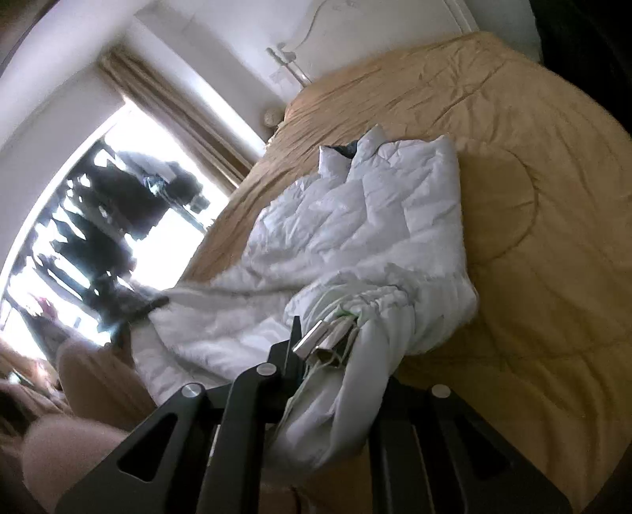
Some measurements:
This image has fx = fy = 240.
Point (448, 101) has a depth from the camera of 48.6 centimetres.
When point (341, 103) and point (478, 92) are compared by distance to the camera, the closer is point (478, 92).
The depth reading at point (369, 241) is 32.1 centimetres.
